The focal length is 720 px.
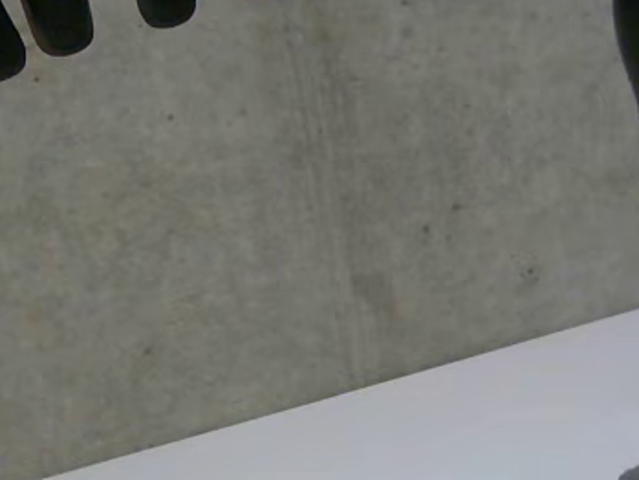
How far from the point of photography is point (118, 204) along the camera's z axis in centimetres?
66.9

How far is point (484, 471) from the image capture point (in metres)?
0.591

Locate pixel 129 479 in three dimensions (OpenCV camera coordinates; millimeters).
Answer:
(-180, 226, 663)

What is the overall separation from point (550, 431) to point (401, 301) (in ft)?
0.665

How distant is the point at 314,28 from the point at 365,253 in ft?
0.754

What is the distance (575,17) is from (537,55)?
0.191 ft

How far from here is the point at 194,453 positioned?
2.275 feet

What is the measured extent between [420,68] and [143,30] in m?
0.273

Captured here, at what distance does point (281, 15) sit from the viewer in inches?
26.87

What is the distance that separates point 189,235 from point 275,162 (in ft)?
0.361

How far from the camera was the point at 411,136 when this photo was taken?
29.15 inches

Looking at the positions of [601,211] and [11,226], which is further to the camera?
[601,211]

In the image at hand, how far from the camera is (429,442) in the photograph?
0.647 meters

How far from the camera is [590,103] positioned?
79.1cm

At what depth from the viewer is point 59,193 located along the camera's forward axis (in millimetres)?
651

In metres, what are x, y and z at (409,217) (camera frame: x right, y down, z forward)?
(0.092, -0.023, 0.755)

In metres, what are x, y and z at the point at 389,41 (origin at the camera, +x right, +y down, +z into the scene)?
(0.068, -0.195, 0.717)

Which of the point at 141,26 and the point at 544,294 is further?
the point at 544,294

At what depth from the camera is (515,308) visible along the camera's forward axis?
80.9 centimetres

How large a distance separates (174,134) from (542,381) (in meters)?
0.433
